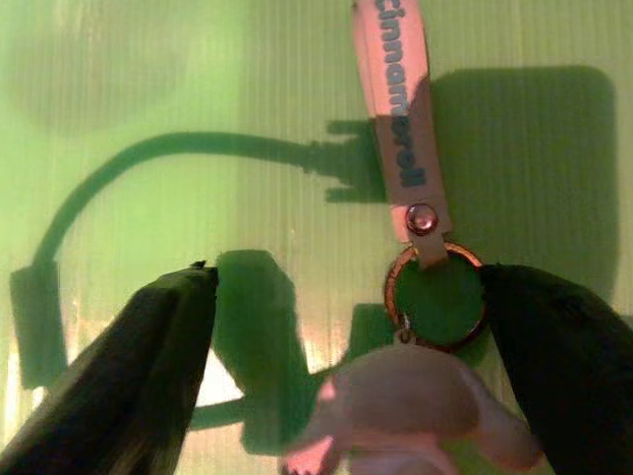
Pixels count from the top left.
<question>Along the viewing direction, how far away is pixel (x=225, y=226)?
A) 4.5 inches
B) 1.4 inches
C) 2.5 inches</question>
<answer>A</answer>
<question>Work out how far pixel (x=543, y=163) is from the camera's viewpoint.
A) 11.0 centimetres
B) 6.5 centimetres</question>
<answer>A</answer>
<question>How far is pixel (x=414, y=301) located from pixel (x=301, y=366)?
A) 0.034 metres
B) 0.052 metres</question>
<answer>A</answer>
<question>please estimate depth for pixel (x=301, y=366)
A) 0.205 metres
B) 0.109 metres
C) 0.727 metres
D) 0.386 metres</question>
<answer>B</answer>
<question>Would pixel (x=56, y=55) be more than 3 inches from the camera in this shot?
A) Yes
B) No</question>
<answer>A</answer>
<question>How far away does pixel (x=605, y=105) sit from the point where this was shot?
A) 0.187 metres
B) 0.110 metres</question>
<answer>B</answer>
